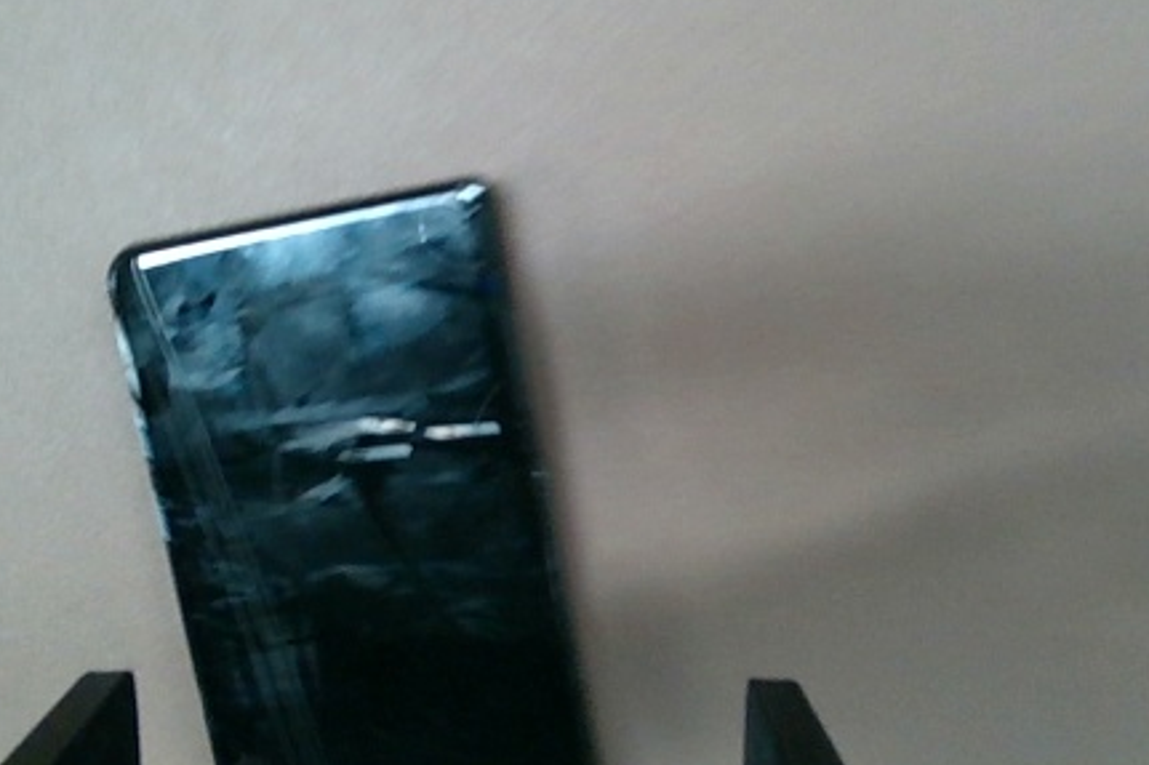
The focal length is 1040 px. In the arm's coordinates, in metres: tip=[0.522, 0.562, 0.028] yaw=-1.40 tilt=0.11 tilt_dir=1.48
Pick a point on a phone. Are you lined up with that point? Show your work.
Phone: pixel (366, 579)
Where the gripper would land: (473, 639)
Error right in the image ≈ -0.020 m
Error up in the image ≈ 0.012 m
Image right, in the arm's axes = (cos(yaw), sin(yaw)) = (cos(-1.40), sin(-1.40)) = (0.170, -0.985)
Image up, in the arm's axes = (-sin(yaw), cos(yaw)) = (0.985, 0.170)
Move = error right × image right + error up × image up = -0.020 × (0.170, -0.985) + 0.012 × (0.985, 0.170) = (0.008, 0.022) m
Goal = tip + move = (0.522, 0.562) + (0.008, 0.022) = (0.530, 0.584) m
Length of the move = √(0.008² + 0.022²) = 0.023 m
Lined up (within 0.02 m)? 0.023 ≥ 0.02, so no
